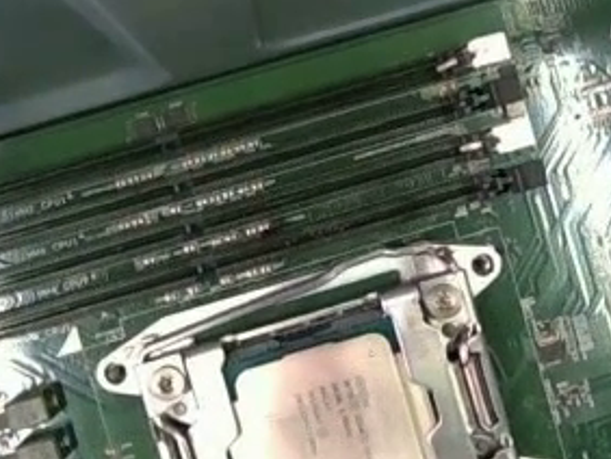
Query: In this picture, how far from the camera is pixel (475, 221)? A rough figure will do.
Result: 21 cm
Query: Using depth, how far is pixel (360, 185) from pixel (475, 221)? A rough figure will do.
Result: 3 cm
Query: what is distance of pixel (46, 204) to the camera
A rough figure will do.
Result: 21 cm
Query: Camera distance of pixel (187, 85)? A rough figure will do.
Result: 21 cm
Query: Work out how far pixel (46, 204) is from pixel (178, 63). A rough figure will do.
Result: 5 cm
